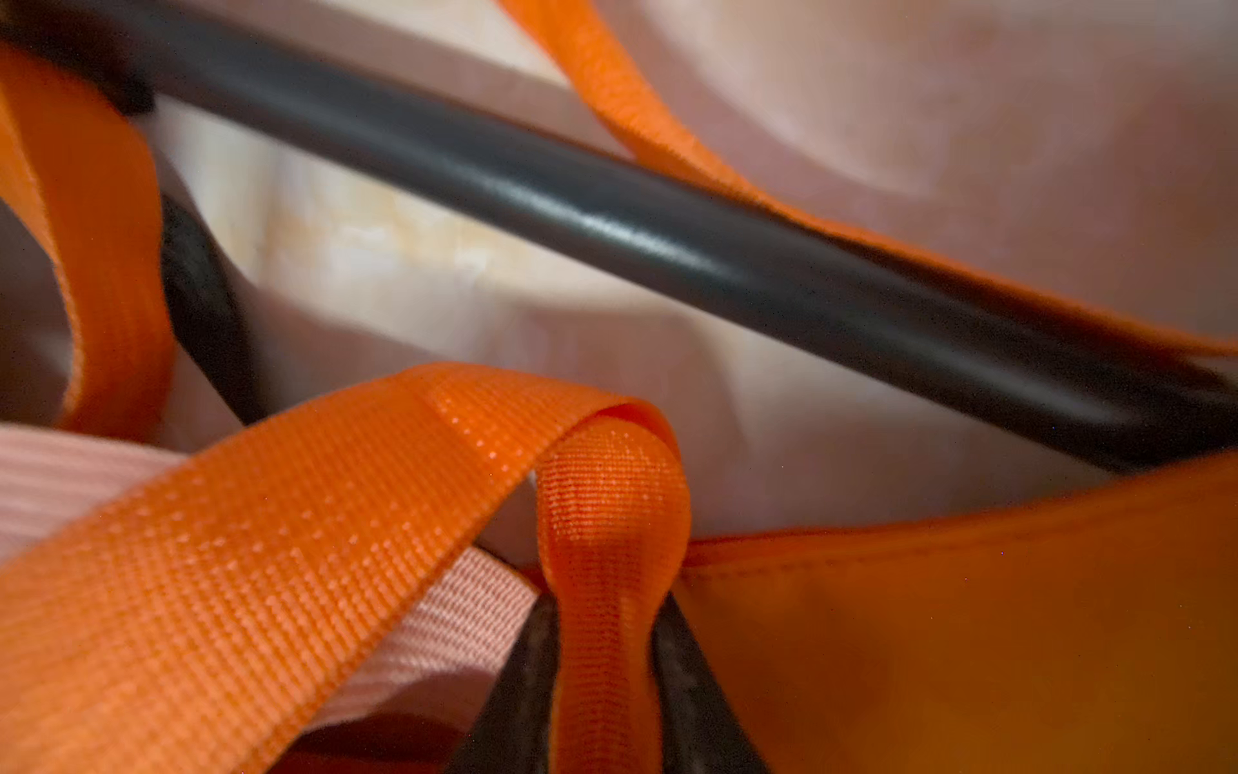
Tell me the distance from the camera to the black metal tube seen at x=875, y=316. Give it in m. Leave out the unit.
0.079
